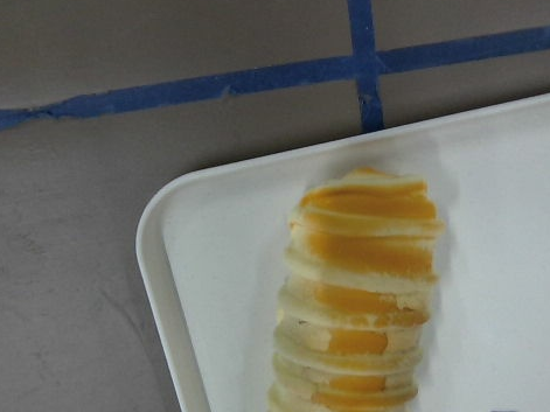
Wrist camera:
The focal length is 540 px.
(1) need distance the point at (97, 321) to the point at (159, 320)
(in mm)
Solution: 37
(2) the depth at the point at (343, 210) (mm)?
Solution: 212
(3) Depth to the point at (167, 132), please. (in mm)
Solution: 243
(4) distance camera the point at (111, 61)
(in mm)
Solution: 238
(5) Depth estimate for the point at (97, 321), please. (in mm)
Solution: 259
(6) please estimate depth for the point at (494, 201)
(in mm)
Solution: 245
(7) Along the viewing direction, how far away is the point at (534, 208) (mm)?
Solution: 246
